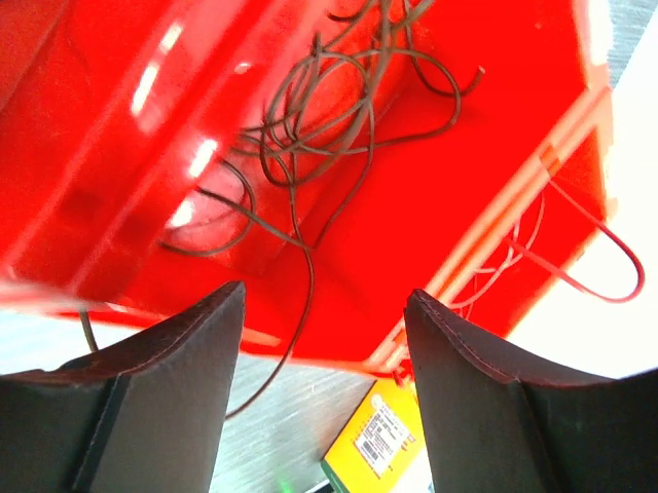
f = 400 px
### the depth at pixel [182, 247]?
6.8 in

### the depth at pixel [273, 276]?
7.9 in

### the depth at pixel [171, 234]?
6.6 in

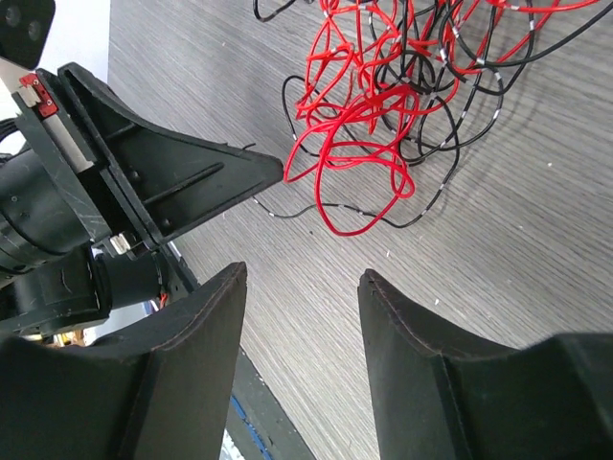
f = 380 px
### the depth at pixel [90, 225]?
7.0 in

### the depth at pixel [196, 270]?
14.8 in

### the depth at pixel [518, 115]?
5.6 in

